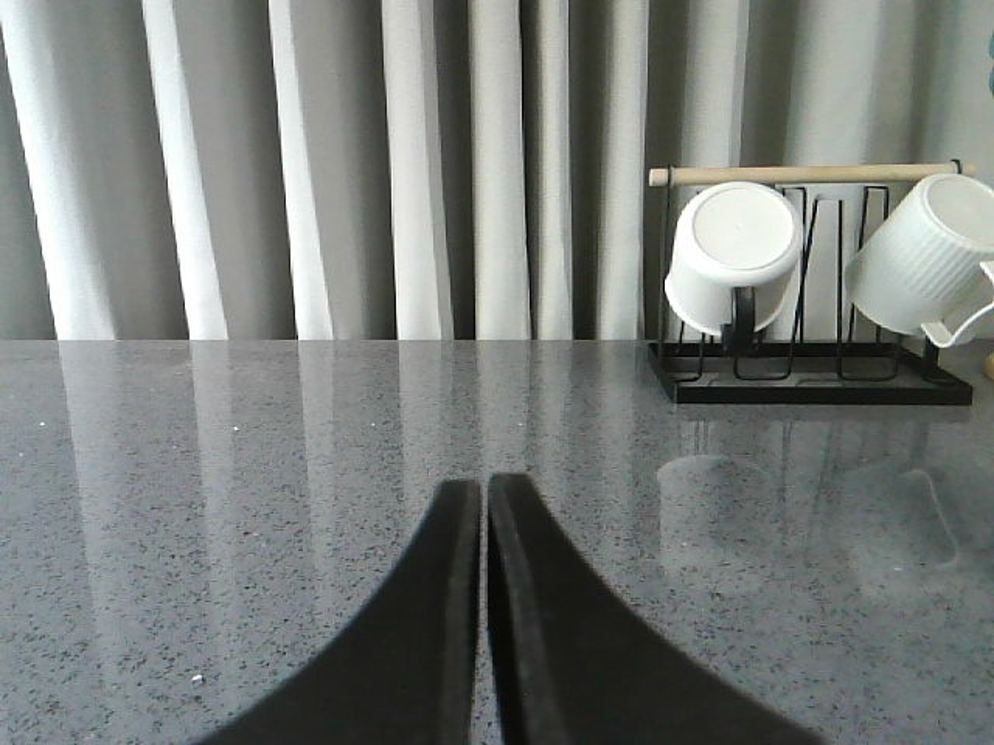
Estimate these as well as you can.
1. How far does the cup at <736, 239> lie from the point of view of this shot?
roughly 55 centimeters
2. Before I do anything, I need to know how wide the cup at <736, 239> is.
roughly 8 centimeters
